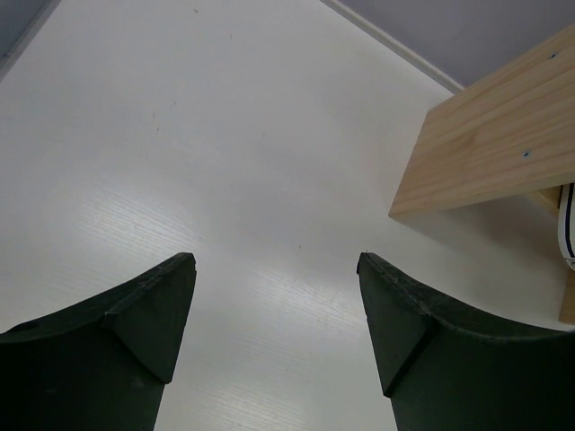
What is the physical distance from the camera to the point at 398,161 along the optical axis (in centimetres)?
53.7

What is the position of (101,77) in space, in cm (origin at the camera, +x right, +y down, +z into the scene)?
(-22.3, -16.9, 41.0)

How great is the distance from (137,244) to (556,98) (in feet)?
1.508

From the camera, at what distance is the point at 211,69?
1.501 feet

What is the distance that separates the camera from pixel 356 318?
1.568 feet

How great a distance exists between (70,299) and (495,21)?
652mm

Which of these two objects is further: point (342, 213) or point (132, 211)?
point (342, 213)

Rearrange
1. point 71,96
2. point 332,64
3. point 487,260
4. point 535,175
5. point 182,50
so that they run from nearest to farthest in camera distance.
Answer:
point 535,175 → point 71,96 → point 182,50 → point 332,64 → point 487,260

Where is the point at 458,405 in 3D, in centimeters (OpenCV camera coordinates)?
(3.3, 3.6, 6.8)

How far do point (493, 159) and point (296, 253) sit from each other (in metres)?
0.253

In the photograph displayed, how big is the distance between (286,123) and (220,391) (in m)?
0.349

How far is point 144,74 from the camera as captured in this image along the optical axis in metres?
0.428

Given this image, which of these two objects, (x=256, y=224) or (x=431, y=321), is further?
(x=256, y=224)

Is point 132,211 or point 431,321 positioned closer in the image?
point 431,321

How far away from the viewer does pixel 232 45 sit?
47.2 centimetres

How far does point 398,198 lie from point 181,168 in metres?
0.307

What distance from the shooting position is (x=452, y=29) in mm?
527

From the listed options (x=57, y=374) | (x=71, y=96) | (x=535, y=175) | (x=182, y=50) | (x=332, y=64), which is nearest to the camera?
(x=57, y=374)

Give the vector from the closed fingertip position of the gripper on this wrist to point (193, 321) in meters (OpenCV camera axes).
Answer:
(-0.106, 0.102, 0.258)

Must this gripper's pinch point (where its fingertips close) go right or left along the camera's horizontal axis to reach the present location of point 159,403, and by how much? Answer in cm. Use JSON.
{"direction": "left", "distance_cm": 3.5}

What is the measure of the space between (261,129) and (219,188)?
10.0 cm

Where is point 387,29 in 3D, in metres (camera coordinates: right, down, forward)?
(0.158, -0.309, 0.563)

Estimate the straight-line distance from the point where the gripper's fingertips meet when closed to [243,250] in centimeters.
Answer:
29.5

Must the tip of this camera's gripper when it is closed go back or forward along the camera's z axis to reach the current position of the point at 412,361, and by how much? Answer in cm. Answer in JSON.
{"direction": "back", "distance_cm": 6.3}

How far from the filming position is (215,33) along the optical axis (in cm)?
46.6

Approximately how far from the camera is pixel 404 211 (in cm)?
48.7

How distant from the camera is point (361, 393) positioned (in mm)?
465
